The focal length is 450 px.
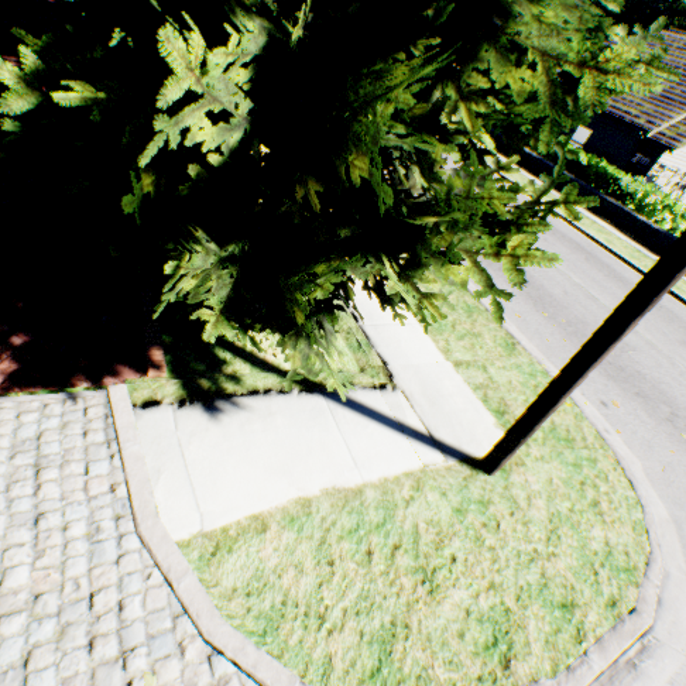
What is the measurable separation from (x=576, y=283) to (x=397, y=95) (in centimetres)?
1145

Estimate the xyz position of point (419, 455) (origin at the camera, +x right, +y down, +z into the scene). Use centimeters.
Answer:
(84, 123, 527)

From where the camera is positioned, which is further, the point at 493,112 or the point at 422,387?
the point at 422,387

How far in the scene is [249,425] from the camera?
4689 mm

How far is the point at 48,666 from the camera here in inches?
113

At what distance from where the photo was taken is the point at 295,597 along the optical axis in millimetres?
3680

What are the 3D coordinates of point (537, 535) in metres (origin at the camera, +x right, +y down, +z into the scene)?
(2.01, 1.98, 5.06)

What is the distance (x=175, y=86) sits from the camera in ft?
6.84

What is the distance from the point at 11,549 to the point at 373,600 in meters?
2.74

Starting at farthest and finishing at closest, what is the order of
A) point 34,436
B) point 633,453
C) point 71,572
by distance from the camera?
point 633,453 → point 34,436 → point 71,572

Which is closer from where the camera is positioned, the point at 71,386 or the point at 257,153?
the point at 257,153

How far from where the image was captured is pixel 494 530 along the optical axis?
4.90 metres

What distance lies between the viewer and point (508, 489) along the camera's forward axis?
5.40 metres

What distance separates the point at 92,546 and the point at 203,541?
31.9 inches

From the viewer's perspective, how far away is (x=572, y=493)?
226 inches

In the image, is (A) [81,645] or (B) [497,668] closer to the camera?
(A) [81,645]

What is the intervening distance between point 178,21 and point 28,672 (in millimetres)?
4291

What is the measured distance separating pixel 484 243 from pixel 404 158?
0.93m

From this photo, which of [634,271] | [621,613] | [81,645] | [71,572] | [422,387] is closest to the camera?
[81,645]

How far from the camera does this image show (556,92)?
288cm

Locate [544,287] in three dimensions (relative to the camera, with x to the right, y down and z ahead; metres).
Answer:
(4.70, -1.38, 10.84)

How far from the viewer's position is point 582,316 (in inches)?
405

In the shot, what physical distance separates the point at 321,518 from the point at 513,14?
168 inches
